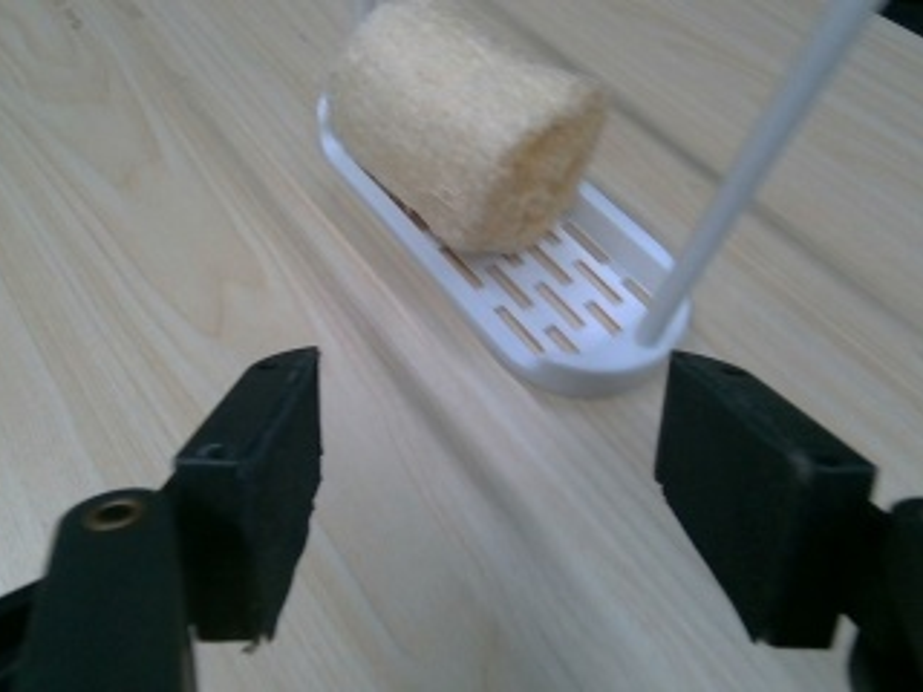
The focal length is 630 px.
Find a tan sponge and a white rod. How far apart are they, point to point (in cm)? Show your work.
Tan sponge: at (468, 122), depth ~ 17.8 cm
White rod: at (823, 47), depth ~ 10.8 cm
Offset across the image ~ 5.8 cm
Depth offset = 17.8 - 10.8 = 7.0 cm
Straight-line distance = sqrt(offset across the image**2 + depth offset**2) = sqrt(5.8**2 + 7.0**2) = 9.1 cm
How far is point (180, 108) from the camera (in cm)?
26.2
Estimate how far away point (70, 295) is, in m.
0.210
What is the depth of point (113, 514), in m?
0.066
